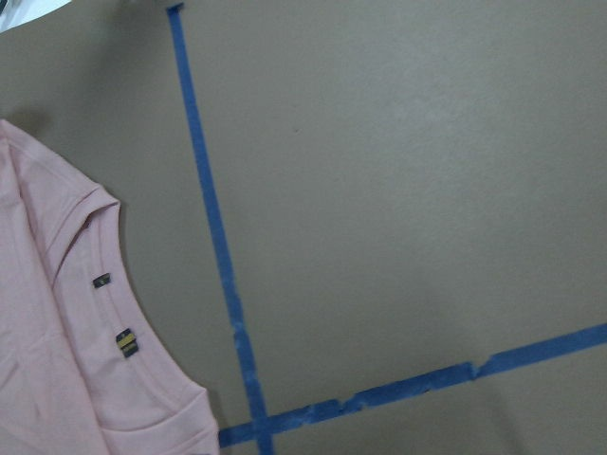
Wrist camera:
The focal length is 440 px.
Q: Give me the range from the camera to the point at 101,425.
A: Close to 27.4 cm.
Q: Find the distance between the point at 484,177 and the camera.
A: About 27.8 cm from the camera.
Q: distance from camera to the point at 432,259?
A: That's 26.8 cm.
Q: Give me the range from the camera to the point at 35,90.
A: Estimated at 38.3 cm.
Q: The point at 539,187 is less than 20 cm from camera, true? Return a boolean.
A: False
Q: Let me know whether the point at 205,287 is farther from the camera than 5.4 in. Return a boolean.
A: True
